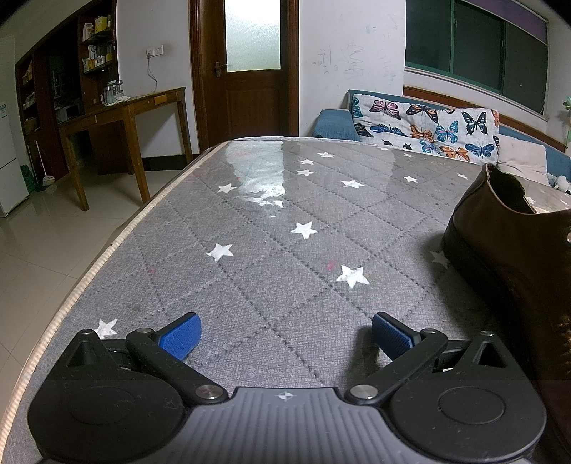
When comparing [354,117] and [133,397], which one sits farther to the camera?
[354,117]

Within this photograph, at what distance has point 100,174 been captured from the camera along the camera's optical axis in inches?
90.53

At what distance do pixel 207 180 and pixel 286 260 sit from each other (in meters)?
0.197

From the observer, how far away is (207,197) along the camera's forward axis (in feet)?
0.962

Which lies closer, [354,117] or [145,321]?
[145,321]

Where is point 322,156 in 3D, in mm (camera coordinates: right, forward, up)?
(58, 405, 153)

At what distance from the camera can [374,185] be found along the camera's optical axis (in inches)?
12.44

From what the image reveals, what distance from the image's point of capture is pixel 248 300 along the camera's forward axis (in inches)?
6.76

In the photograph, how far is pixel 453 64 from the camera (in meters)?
1.746

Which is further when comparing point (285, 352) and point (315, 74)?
point (315, 74)

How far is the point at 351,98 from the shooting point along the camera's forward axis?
59.87 inches

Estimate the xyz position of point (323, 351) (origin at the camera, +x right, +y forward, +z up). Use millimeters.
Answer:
(21, 141, -56)

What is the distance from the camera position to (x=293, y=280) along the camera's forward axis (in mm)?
186

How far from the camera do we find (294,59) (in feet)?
5.048

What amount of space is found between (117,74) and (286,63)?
1.584 m

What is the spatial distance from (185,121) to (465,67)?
2.766 m

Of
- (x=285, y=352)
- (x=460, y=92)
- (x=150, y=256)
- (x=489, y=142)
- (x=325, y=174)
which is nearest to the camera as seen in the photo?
(x=285, y=352)

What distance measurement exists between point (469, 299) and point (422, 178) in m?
0.238

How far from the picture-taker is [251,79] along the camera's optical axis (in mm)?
1873

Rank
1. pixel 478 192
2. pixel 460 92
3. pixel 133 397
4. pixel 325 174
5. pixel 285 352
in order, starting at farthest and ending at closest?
pixel 460 92 → pixel 325 174 → pixel 478 192 → pixel 285 352 → pixel 133 397

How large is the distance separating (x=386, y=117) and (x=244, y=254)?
1.653m

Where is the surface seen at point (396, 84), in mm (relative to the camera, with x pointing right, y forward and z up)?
(795, 1525, 1209)

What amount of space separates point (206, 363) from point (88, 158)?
3740 mm
